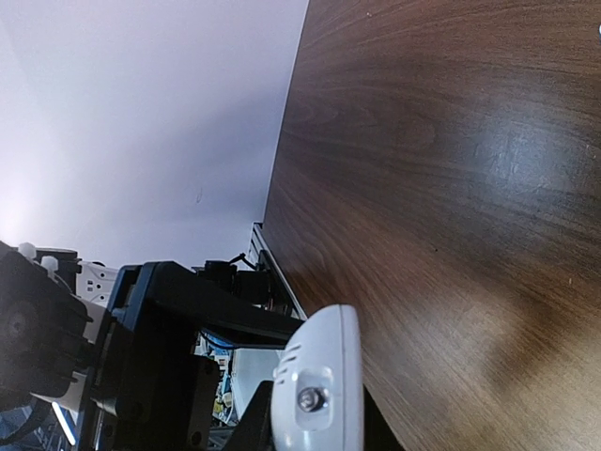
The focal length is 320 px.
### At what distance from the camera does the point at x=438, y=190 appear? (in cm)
I'd estimate 22.8cm.

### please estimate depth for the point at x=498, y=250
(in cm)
It's about 17.3cm away.

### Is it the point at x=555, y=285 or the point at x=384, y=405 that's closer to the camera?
That's the point at x=555, y=285.

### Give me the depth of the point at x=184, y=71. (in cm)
The depth is 56.2cm.

